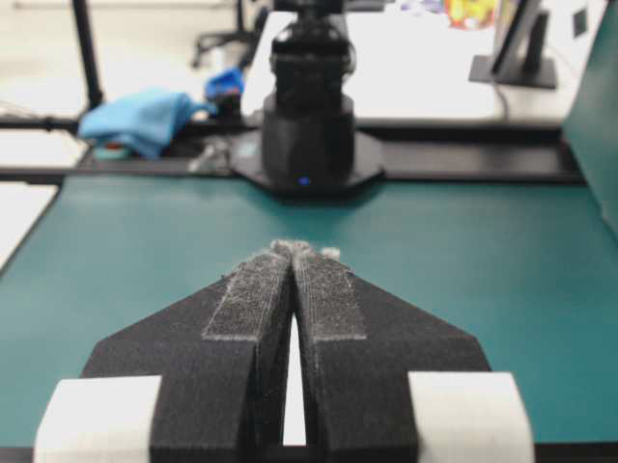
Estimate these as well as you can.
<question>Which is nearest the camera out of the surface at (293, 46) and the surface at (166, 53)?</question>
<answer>The surface at (293, 46)</answer>
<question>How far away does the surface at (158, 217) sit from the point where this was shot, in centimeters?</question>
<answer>About 73.0 cm</answer>
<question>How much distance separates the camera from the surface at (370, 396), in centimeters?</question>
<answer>About 8.4 cm</answer>
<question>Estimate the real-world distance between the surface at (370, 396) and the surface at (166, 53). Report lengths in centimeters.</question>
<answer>About 354.1 cm</answer>
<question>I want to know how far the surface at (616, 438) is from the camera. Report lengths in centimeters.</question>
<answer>About 46.8 cm</answer>
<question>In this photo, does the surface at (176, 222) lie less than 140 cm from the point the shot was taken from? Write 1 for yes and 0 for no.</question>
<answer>1</answer>
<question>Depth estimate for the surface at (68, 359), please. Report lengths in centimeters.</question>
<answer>About 8.0 cm</answer>
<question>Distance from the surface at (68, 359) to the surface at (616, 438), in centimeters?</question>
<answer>About 48.8 cm</answer>
